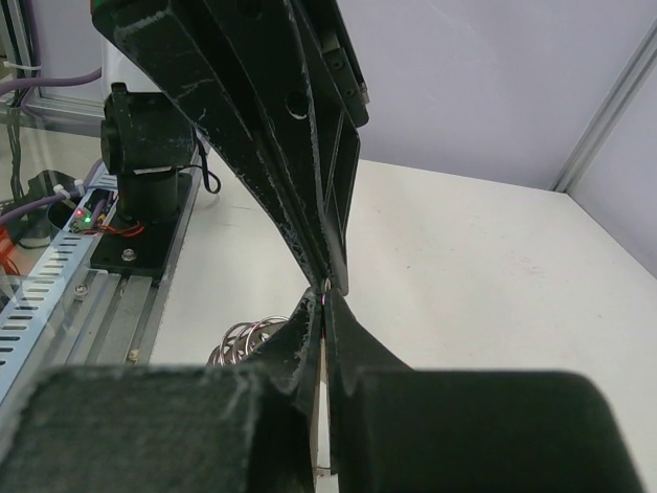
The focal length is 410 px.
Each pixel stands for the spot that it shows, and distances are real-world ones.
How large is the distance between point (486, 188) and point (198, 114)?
2.347 ft

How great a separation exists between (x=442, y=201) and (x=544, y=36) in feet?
1.100

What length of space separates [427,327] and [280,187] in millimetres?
329

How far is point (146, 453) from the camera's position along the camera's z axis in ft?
0.098

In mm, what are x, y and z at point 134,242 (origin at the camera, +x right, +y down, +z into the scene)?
(-208, -4, 434)

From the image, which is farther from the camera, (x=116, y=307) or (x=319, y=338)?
(x=116, y=307)

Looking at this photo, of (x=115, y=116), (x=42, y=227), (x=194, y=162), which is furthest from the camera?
(x=194, y=162)

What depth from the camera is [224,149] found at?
14.3 cm

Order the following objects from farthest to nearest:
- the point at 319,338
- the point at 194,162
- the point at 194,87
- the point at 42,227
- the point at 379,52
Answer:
the point at 379,52 → the point at 194,162 → the point at 42,227 → the point at 194,87 → the point at 319,338

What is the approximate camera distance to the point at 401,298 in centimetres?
46.3

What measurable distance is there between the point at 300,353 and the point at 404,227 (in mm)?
515

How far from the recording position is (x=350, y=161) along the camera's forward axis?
0.631 ft

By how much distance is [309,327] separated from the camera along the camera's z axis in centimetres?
10.4

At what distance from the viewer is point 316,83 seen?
0.158 meters

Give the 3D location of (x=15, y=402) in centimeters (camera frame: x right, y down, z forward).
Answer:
(-22.4, 11.2, 28.8)

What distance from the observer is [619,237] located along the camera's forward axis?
0.724 m

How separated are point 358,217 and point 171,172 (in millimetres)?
260

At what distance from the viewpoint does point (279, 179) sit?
0.150 metres

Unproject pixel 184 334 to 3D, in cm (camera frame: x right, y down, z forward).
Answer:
(-12.9, 7.9, 36.2)

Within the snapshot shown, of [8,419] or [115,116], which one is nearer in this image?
[8,419]

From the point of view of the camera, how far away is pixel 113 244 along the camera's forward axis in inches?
16.74

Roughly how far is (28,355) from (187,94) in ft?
0.985

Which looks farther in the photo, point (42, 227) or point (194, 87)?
point (42, 227)
